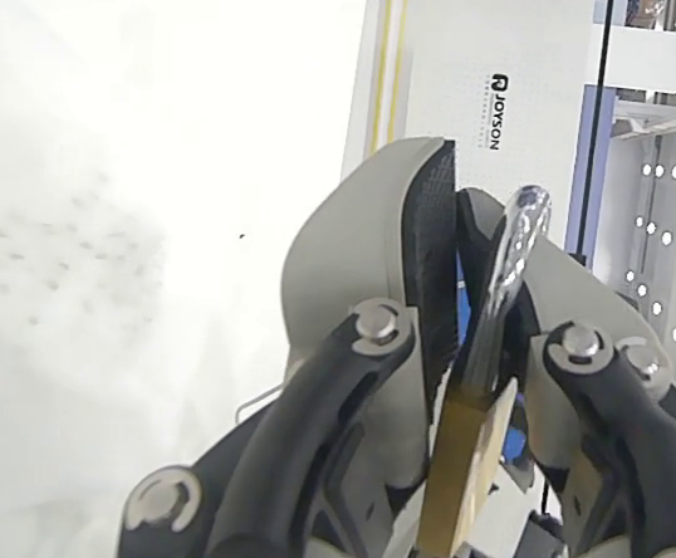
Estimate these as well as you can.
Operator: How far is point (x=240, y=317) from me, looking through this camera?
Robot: The camera is 0.52 meters from point (x=240, y=317).
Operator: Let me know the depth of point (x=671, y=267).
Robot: The camera is 6.63 meters from point (x=671, y=267).
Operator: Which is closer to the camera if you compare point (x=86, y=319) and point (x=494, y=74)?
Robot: Point (x=86, y=319), it seems.
